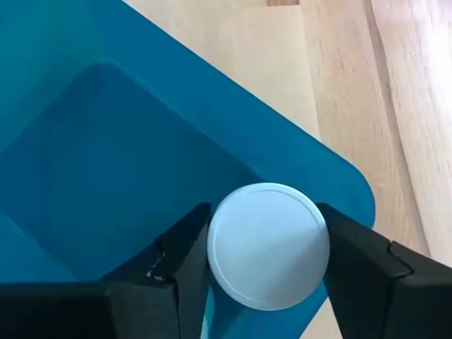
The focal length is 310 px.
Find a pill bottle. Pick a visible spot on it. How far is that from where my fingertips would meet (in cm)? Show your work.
Where the fingertips would meet: at (270, 220), depth ≈ 10.9 cm
Pill bottle: at (268, 247), depth ≈ 8.6 cm
Forward = object depth - fingertip depth = 8.6 - 10.9 = -2.3 cm
Right of the fingertips ≈ -0.3 cm
Down from the fingertips ≈ 0.4 cm
Straight-line distance = √(forward² + right² + down²) = √((-2.3)² + (-0.3)² + 0.4²) = 2.4 cm
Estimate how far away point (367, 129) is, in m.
0.19
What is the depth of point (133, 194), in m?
0.17
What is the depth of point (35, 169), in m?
0.18
